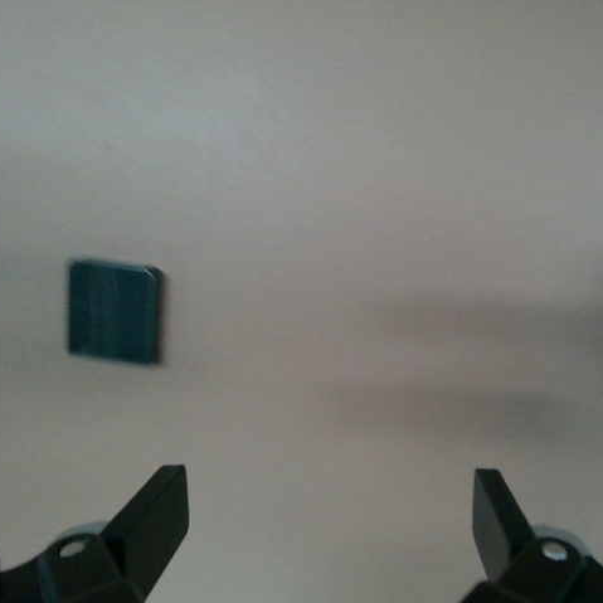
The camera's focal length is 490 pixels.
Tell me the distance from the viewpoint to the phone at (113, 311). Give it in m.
0.40 m
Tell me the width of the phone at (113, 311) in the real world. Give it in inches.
3 in
